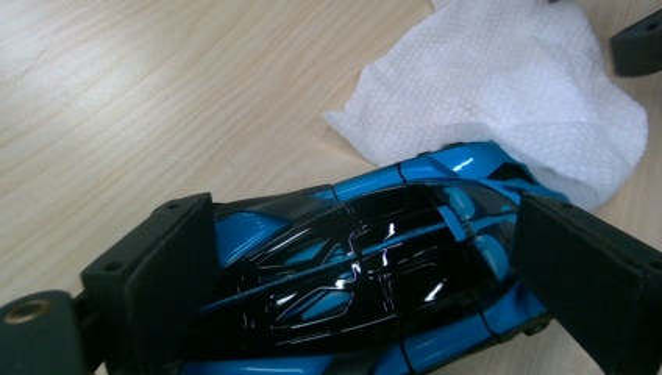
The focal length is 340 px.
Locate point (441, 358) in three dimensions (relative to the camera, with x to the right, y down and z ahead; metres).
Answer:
(0.030, 0.046, 0.090)

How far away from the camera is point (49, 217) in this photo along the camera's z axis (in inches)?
5.09

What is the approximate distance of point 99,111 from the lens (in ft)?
0.52

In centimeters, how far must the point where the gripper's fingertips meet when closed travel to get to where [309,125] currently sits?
6.4

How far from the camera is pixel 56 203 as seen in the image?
13.3 centimetres

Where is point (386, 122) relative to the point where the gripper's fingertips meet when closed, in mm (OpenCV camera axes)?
(17, -38, 50)

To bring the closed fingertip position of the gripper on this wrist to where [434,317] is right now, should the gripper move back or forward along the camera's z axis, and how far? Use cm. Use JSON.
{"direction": "back", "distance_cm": 2.3}

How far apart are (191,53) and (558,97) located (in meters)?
0.18

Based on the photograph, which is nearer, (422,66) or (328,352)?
(328,352)

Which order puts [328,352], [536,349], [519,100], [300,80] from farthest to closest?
[300,80]
[519,100]
[536,349]
[328,352]

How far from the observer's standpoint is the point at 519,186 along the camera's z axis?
0.12 metres

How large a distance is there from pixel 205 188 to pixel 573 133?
6.03 inches

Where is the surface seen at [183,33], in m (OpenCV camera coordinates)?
(-0.084, -0.088, 0.194)

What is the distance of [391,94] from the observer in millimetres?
171

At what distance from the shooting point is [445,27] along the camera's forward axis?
193 millimetres

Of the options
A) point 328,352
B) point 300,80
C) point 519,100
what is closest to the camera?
point 328,352

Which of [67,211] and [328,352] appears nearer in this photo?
[328,352]

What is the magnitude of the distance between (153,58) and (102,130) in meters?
0.05

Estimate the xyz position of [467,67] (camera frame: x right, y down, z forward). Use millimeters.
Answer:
(73, -63, 178)

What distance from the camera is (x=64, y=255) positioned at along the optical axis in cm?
12.2

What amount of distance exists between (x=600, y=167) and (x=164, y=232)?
15.5 cm

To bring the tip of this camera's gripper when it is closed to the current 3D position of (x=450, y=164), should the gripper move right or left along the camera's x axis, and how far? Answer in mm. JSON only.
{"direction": "right", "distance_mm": 33}

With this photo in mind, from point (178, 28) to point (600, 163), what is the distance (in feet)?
0.72

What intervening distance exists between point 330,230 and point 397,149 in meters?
0.07

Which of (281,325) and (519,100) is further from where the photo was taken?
(519,100)

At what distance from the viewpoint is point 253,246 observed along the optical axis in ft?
0.32

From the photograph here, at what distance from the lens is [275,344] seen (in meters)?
0.09
